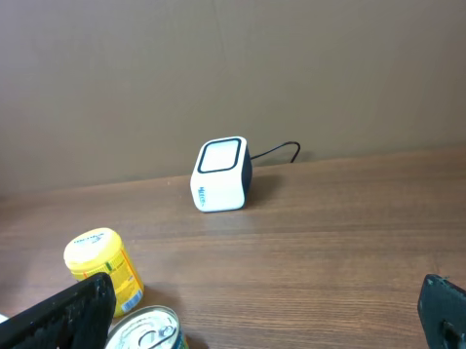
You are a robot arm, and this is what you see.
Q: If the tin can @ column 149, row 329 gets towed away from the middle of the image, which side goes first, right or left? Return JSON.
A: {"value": "left"}
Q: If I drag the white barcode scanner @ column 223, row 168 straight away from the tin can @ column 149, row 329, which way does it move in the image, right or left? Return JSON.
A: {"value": "right"}
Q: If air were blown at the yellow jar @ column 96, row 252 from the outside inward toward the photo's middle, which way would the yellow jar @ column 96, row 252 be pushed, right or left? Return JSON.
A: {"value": "right"}
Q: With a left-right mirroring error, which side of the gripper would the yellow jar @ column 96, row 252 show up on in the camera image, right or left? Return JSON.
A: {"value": "right"}
